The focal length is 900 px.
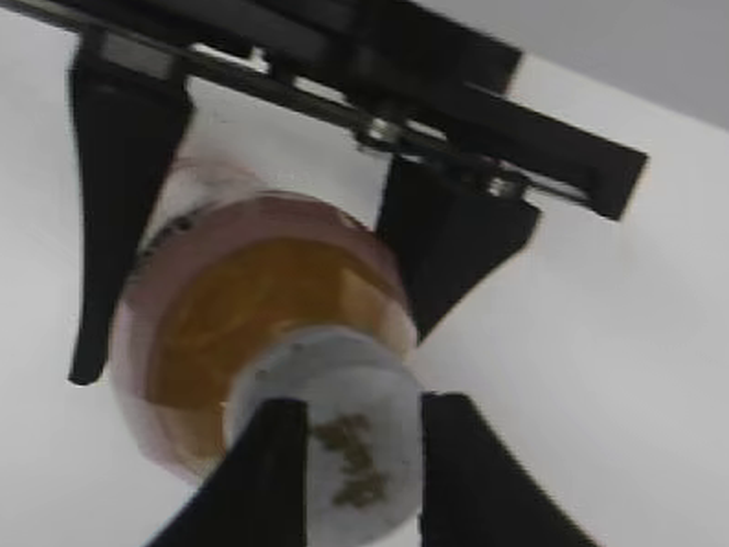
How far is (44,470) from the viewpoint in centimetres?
32.9

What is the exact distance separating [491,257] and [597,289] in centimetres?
20.1

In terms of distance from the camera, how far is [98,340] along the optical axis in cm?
18.5

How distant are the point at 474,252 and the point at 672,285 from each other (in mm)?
229

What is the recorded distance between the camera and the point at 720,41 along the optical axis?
118 mm

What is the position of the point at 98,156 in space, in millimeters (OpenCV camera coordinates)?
(-48, -21, 164)

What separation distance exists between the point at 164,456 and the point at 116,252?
0.132 feet

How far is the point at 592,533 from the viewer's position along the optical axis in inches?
15.73

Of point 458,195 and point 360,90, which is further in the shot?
point 458,195

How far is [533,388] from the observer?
382 mm

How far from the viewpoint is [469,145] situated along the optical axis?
188 mm

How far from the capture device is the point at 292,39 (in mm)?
161

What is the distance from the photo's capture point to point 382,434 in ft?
0.396

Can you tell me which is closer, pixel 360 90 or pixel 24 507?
pixel 360 90

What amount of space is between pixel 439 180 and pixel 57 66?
177 millimetres

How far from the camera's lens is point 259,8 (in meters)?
0.160

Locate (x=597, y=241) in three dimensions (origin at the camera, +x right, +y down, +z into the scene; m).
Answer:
(0.099, -0.014, 0.382)

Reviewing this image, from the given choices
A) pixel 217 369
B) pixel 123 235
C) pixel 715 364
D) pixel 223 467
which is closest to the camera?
pixel 223 467

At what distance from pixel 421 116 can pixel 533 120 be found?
0.030 m

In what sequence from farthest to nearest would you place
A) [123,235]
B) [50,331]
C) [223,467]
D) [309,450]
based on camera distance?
1. [50,331]
2. [123,235]
3. [309,450]
4. [223,467]

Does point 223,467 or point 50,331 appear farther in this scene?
point 50,331

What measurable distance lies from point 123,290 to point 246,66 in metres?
0.050

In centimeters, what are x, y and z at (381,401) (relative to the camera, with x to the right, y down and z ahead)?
(0.2, 1.7, 12.0)
